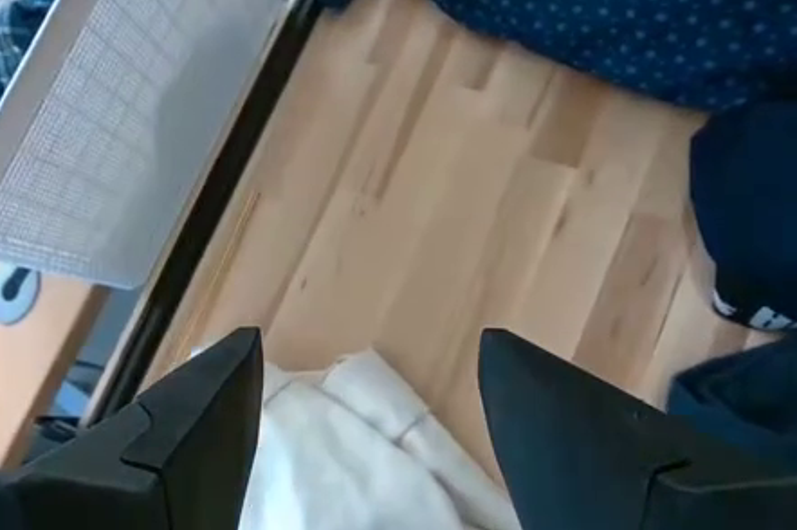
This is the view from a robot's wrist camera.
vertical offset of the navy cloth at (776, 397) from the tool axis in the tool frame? Move the gripper 13.1 cm down.
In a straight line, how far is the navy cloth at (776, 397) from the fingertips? Close to 33.5 cm.
